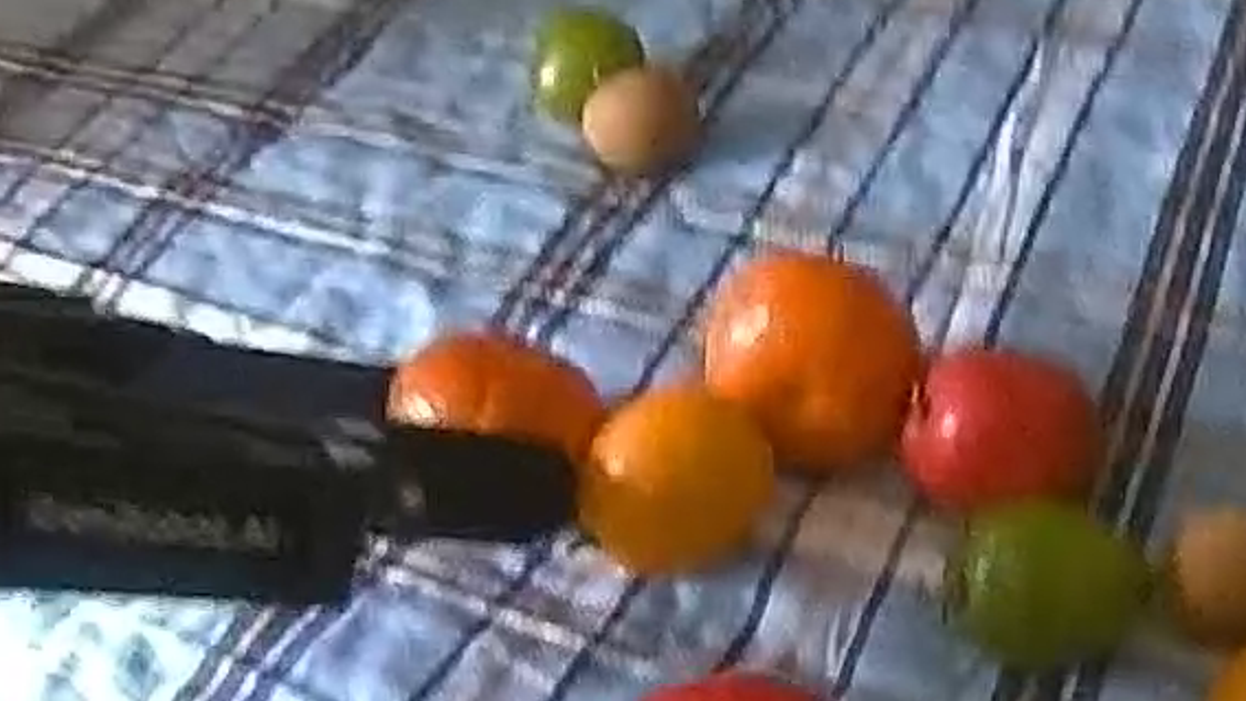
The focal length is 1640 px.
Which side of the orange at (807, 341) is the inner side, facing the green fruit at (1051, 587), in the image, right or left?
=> Right.
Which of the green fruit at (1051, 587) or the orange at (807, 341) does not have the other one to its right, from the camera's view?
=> The green fruit.
